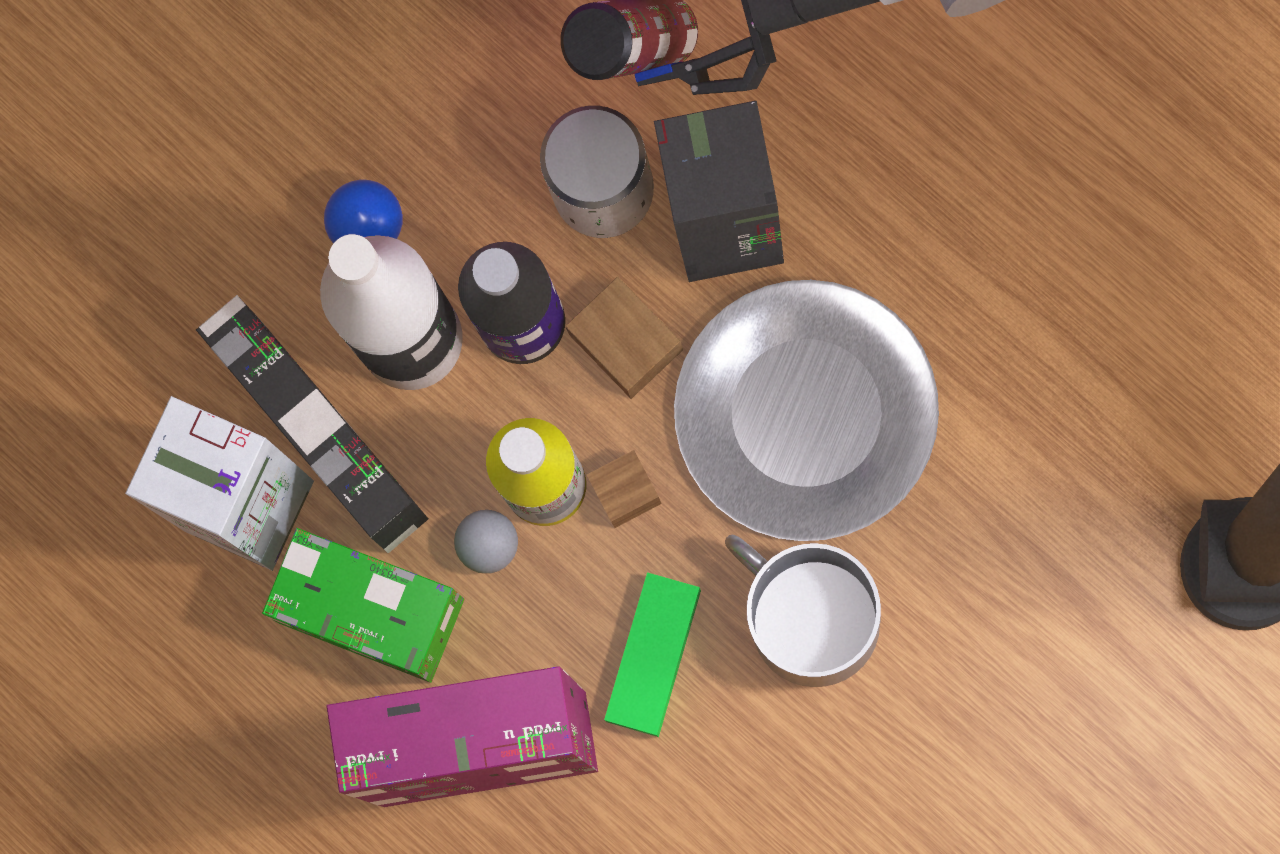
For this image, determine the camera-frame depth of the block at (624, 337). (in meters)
The depth is 2.53 m.
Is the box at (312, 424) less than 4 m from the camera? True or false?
True
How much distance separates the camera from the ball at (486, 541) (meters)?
Depth: 2.51 m.
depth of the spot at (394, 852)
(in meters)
2.53 m, roughly.
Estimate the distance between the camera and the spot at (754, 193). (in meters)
Maybe 2.37 m.
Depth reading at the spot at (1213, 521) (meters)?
It's 2.40 m away.
